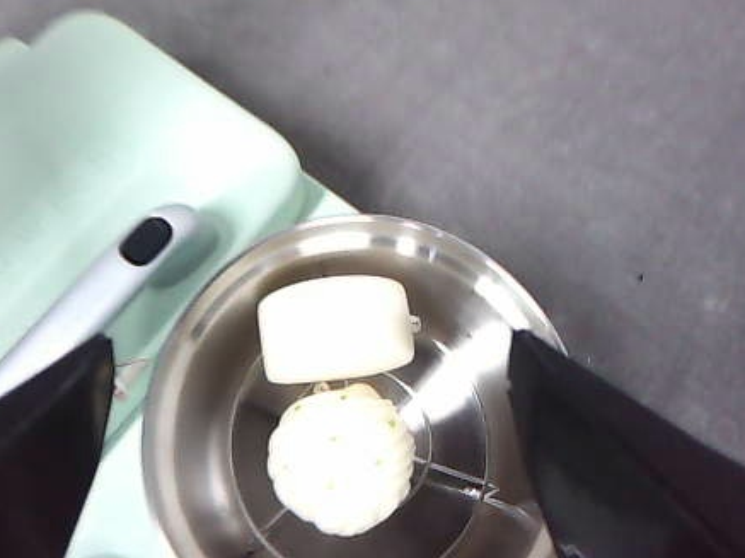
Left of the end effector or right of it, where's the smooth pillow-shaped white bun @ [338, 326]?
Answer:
right
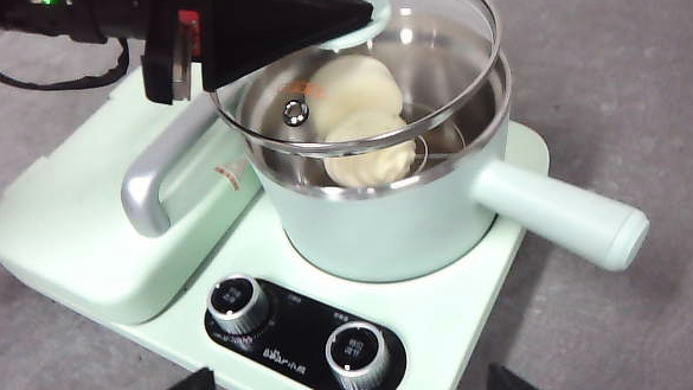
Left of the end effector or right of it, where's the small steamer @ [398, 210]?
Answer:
right
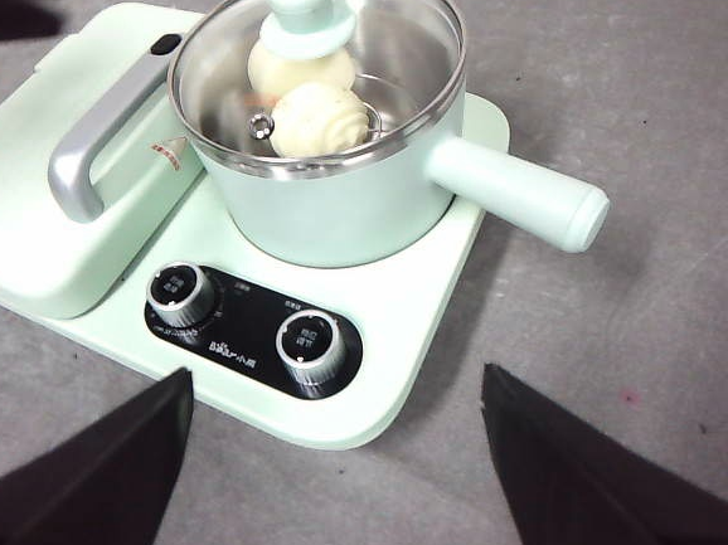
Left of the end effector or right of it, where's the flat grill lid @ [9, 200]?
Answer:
left
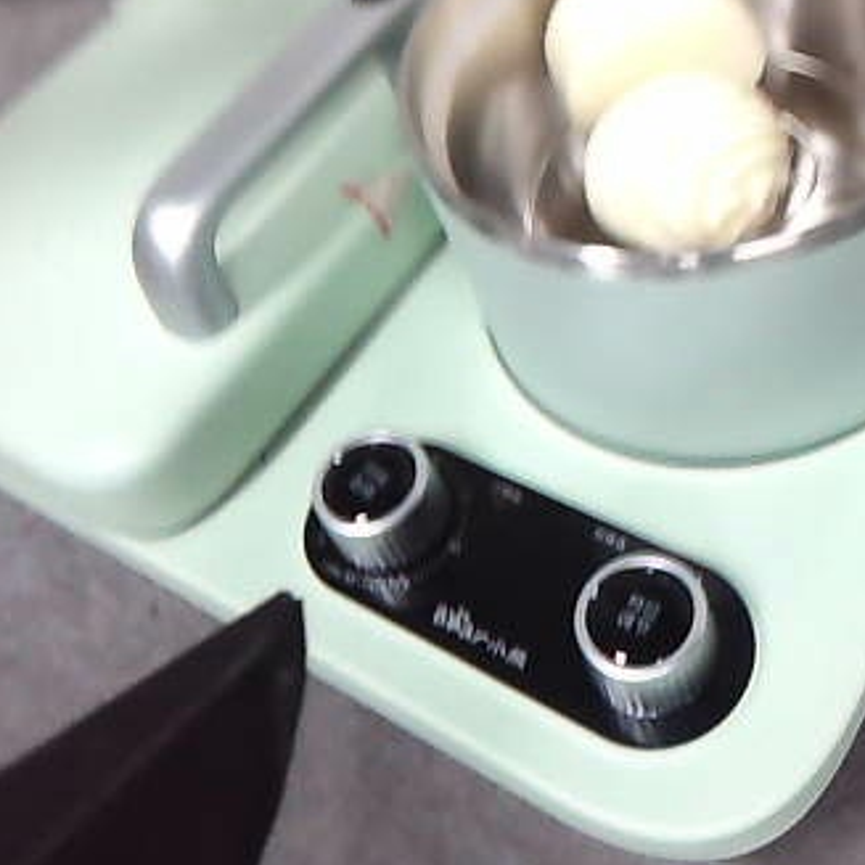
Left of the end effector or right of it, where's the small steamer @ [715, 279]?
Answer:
right
